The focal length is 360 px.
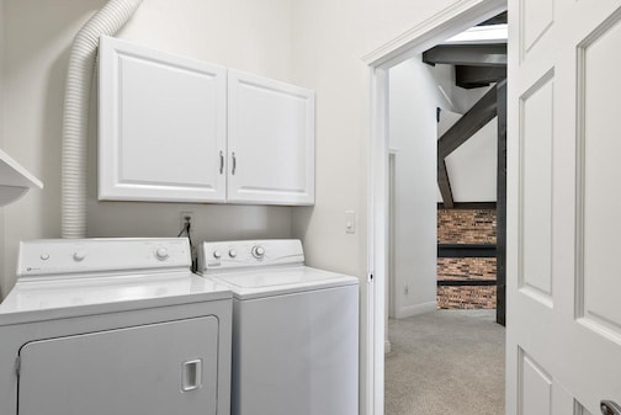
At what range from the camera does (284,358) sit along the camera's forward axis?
5.37ft

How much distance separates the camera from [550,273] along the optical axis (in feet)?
3.04

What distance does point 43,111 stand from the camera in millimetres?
1801

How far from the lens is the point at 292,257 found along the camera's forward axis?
7.59 feet

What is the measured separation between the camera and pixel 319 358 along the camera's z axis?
177 cm

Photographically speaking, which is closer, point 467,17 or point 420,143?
point 467,17

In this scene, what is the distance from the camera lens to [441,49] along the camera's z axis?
440cm

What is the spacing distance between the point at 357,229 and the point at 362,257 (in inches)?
6.4

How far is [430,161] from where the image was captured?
4979 millimetres

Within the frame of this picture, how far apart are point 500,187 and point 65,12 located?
14.2 ft

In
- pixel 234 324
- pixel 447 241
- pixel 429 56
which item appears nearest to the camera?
pixel 234 324

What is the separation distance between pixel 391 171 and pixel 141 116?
10.5 ft

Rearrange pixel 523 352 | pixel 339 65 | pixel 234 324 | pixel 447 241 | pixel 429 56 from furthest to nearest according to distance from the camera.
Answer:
1. pixel 447 241
2. pixel 429 56
3. pixel 339 65
4. pixel 234 324
5. pixel 523 352

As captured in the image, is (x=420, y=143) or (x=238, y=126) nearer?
(x=238, y=126)

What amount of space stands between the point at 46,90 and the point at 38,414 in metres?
1.50

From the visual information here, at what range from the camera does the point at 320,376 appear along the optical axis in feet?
5.82

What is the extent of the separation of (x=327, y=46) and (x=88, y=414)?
7.37ft

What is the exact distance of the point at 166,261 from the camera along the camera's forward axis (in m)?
1.86

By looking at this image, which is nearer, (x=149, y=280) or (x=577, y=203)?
(x=577, y=203)

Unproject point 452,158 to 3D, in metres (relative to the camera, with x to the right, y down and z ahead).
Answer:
(2.73, -0.93, 6.96)

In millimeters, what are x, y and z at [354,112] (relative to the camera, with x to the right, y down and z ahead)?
(250, -542, 2085)

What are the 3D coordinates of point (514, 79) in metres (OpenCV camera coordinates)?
(0.66, -0.41, 1.18)

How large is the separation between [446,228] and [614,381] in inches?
272
